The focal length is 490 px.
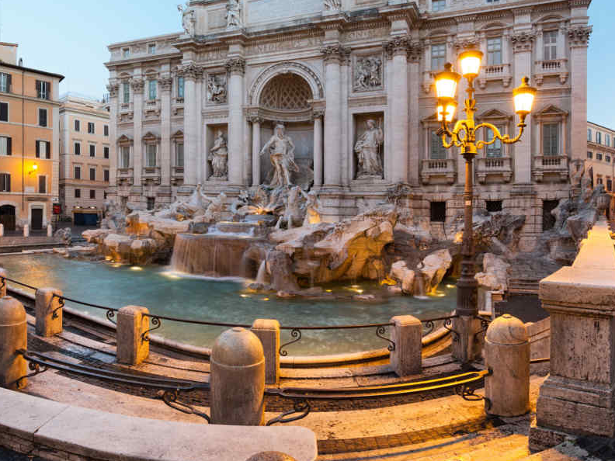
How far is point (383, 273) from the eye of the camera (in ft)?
62.6

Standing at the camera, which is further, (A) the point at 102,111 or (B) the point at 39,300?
(A) the point at 102,111

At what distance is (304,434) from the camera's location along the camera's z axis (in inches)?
139

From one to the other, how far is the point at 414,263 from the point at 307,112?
16324 mm

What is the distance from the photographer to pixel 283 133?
30708 millimetres

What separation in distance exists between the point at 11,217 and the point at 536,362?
140ft

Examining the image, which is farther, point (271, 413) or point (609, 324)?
point (271, 413)

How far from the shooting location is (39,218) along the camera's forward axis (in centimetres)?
4061

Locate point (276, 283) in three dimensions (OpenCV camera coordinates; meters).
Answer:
(-1.16, 1.80, 16.57)

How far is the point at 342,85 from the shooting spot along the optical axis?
29891mm

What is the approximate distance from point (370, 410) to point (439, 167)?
1006 inches

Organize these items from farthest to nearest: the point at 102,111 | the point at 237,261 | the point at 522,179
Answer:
the point at 102,111
the point at 522,179
the point at 237,261

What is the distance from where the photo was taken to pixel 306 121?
3250 centimetres

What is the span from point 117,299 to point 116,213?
19994 millimetres

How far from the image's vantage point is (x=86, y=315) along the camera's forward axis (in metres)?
9.55

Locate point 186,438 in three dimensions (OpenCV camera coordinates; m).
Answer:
(-0.88, 1.49, 3.40)

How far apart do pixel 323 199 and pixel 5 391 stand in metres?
24.8

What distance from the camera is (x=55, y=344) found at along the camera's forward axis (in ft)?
24.9

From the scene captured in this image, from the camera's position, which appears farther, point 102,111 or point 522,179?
point 102,111

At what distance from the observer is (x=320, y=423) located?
16.4ft

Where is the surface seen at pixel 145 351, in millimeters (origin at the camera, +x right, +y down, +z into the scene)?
(-2506, 1854, 7208)

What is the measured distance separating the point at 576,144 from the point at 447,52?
845 cm

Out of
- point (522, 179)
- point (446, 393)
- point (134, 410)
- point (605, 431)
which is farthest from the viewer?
point (522, 179)
